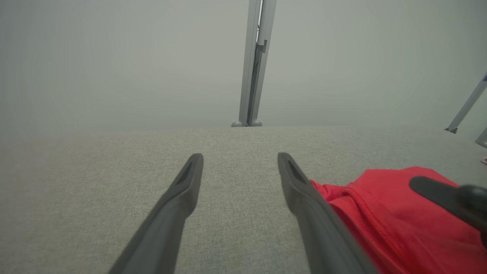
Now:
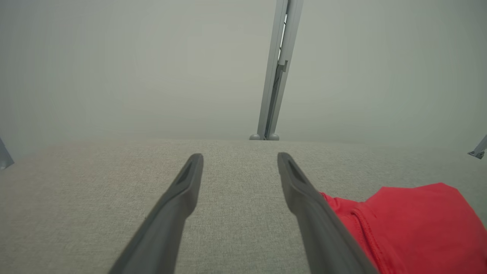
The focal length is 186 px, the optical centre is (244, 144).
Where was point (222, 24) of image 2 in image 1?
[193, 0]
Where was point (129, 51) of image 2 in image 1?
[88, 34]
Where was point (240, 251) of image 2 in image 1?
[221, 256]
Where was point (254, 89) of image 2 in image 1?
[233, 72]
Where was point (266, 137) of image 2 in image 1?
[248, 123]
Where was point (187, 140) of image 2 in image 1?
[159, 131]
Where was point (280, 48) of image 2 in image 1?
[259, 27]
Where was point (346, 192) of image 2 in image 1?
[334, 177]
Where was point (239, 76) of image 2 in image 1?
[216, 59]
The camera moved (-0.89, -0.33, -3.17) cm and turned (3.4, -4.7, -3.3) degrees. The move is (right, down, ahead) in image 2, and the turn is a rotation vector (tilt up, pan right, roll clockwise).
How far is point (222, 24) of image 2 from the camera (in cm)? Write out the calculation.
Match in image 1: (193, 0)
Lens distortion: small
Corrected for the turn = (193, 0) rotated by (-3.4, 4.7, 3.3) degrees = (218, 17)
Disparity in y = 17 - 24 = -7 px, too small to triangulate
Estimated depth ≈ 53.5 cm
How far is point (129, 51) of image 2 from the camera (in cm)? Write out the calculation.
Match in image 1: (88, 34)
Lens distortion: too large to triangulate
Estimated depth ≈ 54.4 cm
